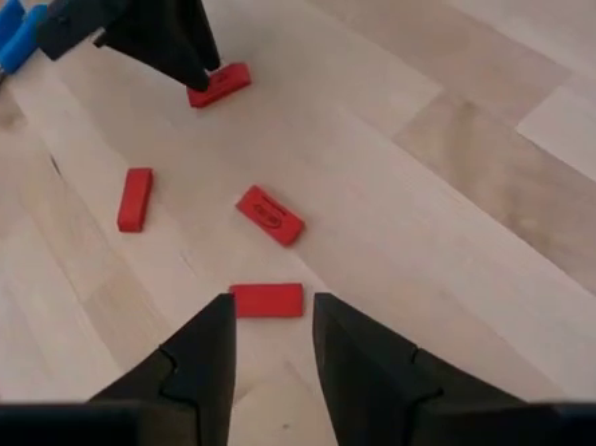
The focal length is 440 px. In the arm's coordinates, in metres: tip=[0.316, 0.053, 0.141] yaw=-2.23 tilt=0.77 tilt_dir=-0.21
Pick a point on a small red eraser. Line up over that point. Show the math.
Small red eraser: at (259, 206)
Going straight down, the gripper lands at: (363, 353)
Offset right in the image ≈ -0.058 m
Offset up in the image ≈ 0.094 m
Image right, in the arm's axes = (cos(yaw), sin(yaw)) = (cos(-2.23), sin(-2.23)) = (-0.612, -0.790)
Image up, in the arm's axes = (-sin(yaw), cos(yaw)) = (0.790, -0.612)
Move = offset right × image right + offset up × image up = -0.058 × (-0.612, -0.790) + 0.094 × (0.790, -0.612) = (0.110, -0.012) m
Goal = tip + move = (0.316, 0.053) + (0.110, -0.012) = (0.426, 0.041) m
Length of the move = √(0.110² + (-0.012)²) = 0.111 m
Lined up before the move (within 0.02 m)? 0.111 ≥ 0.02, so no
